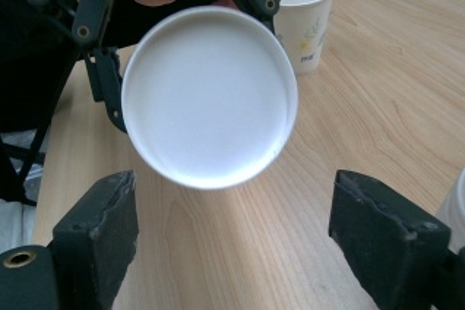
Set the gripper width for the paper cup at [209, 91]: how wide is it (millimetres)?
Approximately 56 millimetres.

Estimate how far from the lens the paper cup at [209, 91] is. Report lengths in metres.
Approximately 0.10 metres.

